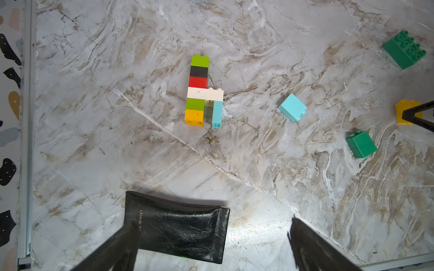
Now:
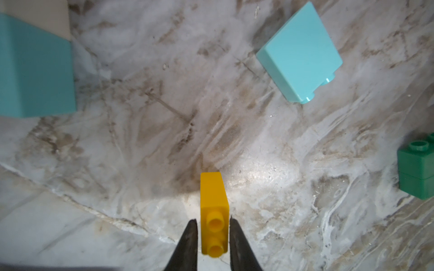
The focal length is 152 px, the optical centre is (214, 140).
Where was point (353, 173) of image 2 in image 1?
[329, 150]
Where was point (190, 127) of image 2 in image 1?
[257, 132]
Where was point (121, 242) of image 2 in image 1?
[228, 185]
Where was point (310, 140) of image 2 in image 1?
[305, 136]
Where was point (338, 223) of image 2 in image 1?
[332, 177]
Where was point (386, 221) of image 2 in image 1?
[358, 177]
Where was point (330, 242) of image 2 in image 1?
[331, 189]
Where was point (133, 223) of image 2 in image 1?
[235, 175]
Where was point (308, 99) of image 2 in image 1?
[298, 119]
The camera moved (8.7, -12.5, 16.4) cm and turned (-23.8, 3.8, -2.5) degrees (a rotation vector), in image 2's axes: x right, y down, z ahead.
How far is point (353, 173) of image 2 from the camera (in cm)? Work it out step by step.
In image 1: (329, 150)
Lens distortion: small
Corrected for the turn = (329, 150) rotated by (23.8, -3.8, 2.5) degrees = (320, 91)
Parallax in y = 91 - 173 = -82 px
Pixels from centre = 91 - 140 = -49 px
Depth = (focal length * move down - pixels from centre * move ahead) / parallax = (152 * (-12.5) - (-49) * 16.4) / (-82) = (-1900 - (-803.6)) / (-82) = -1096.4 / (-82) = 13.4 cm
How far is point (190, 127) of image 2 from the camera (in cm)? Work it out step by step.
In image 1: (257, 132)
Lens distortion: small
Corrected for the turn = (257, 132) rotated by (23.8, -3.8, 2.5) degrees = (252, 66)
Parallax in x = 252 - 190 = 62 px
Pixels from centre = 252 - 214 = 38 px
Depth = (focal length * move right - pixels from centre * move ahead) / parallax = (152 * 8.7 - 38 * 16.4) / 62 = (1322.4 - 623.2) / 62 = 699.2 / 62 = 11.3 cm
